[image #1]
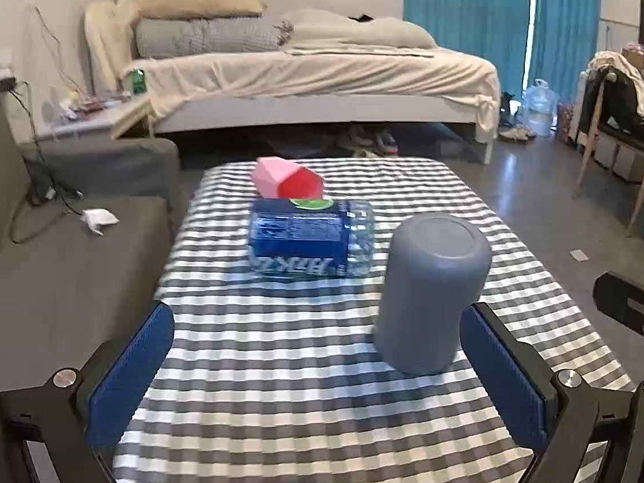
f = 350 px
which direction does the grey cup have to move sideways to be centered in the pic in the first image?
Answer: left
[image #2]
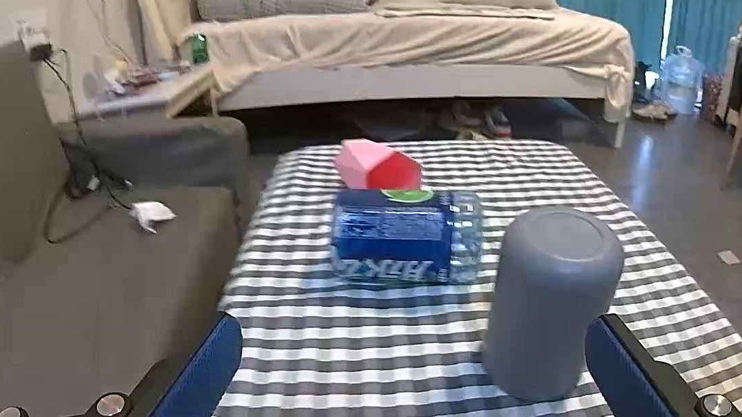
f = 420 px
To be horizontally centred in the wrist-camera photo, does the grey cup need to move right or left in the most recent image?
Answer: left
